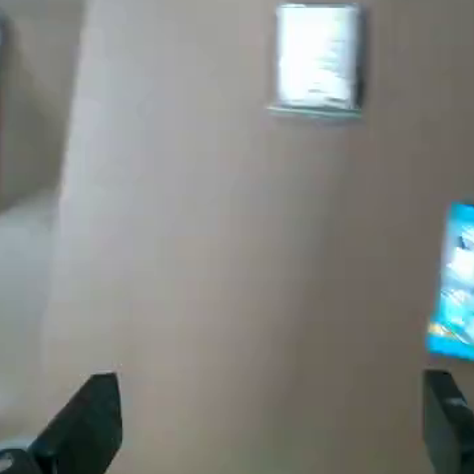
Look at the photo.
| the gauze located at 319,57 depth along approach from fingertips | 376 millimetres |
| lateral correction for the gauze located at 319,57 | right |
